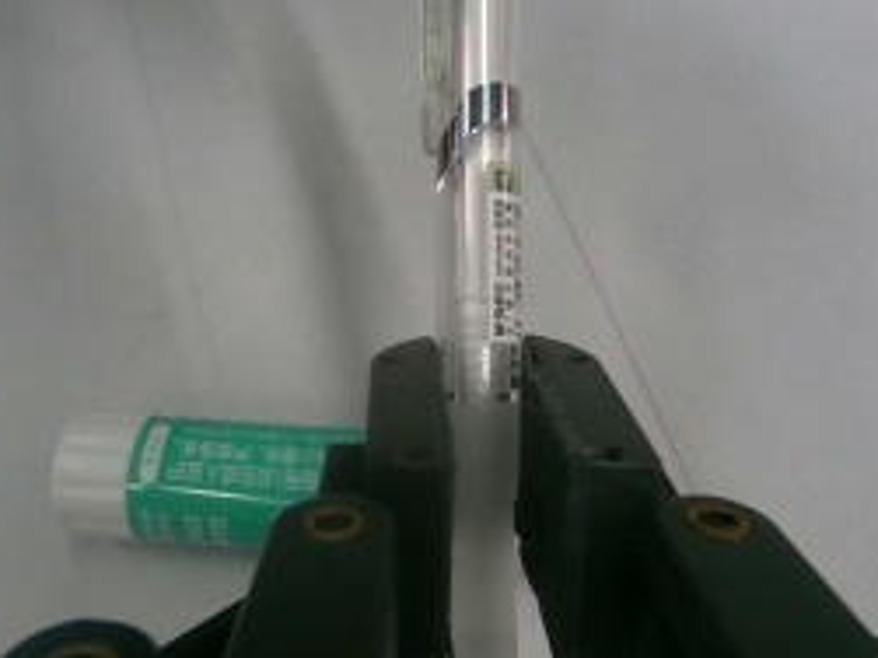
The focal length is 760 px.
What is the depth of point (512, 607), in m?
0.091
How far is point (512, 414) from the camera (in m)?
0.090
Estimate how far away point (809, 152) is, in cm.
19.6
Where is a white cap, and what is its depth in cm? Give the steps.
Position in the image: (96, 446)
Opposite edges: (88, 530), (102, 415)
Apparent size = √((102 - 88)² + (530 - 415)²) = 116 px
Physical size ≈ 2.2 cm
Distance = focal length · physical size / apparent size = 760 · 2.2 / 116 = 14.4 cm
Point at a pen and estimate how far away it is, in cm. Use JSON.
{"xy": [487, 281], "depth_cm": 8.9}
